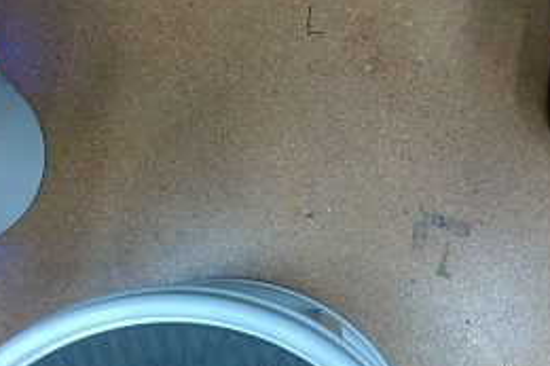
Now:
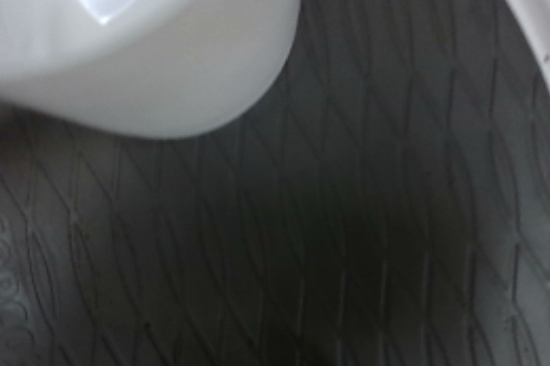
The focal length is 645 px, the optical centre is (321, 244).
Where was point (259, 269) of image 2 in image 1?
out of view
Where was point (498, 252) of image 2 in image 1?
out of view
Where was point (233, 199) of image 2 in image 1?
out of view
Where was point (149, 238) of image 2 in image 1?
out of view
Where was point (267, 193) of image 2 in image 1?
out of view
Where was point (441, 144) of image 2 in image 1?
out of view
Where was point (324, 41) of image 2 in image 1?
out of view
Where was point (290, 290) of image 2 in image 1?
out of view
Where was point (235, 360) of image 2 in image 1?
out of view
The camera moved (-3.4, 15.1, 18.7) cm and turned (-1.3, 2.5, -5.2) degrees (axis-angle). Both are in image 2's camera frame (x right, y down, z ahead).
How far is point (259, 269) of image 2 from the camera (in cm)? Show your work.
Match in image 1: out of view, so can't triangulate
Depth by eye ~ 15.2 cm
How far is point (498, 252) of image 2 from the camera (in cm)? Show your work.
Match in image 1: out of view, so can't triangulate
Depth by eye ~ 15.2 cm
